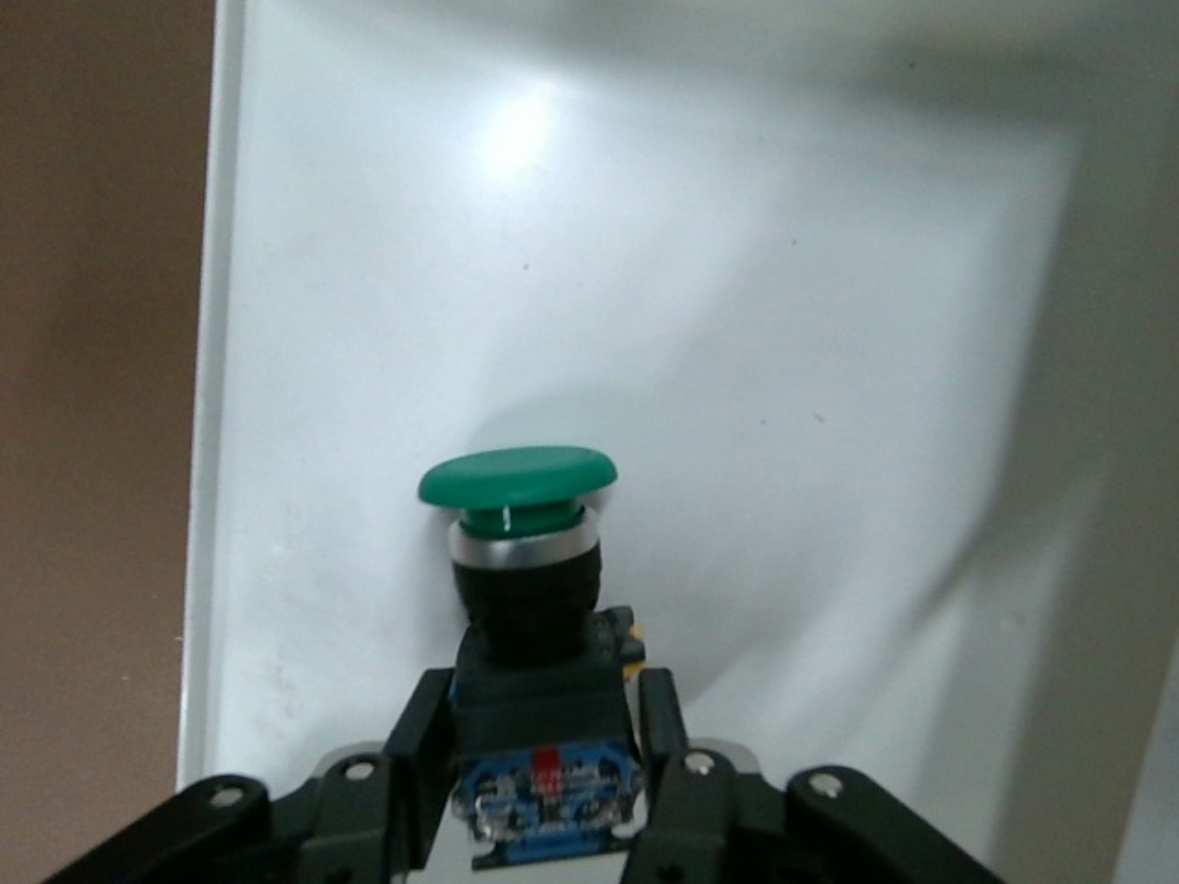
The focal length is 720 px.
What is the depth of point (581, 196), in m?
0.178
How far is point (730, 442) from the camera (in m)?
0.190
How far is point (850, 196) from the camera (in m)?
0.180
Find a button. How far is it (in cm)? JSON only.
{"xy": [518, 483], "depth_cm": 13.9}
